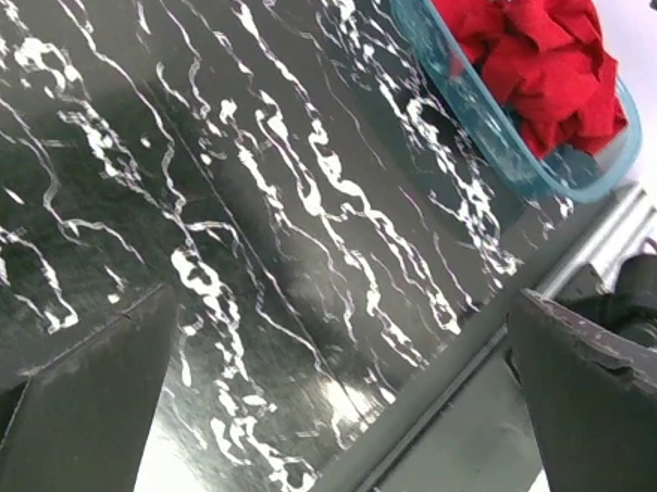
In this photo, of point x=554, y=337 and point x=8, y=333, the one closer to the camera is point x=554, y=337.
The distance between the lens and point x=208, y=292 is 45 cm.
The distance from point x=463, y=340 to point x=208, y=292 is 26 cm.
From where the picture was taken, point x=463, y=340 is about 56 cm away.
The distance from point x=529, y=360 to point x=8, y=333 is 35 cm.
